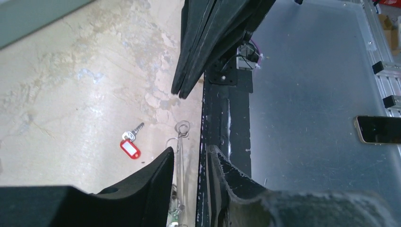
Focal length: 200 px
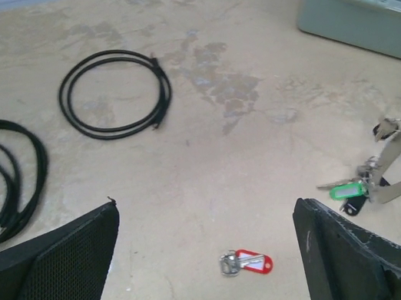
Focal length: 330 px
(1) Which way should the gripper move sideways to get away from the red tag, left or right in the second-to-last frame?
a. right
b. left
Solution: a. right
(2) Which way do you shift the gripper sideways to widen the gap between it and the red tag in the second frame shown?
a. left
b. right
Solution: a. left
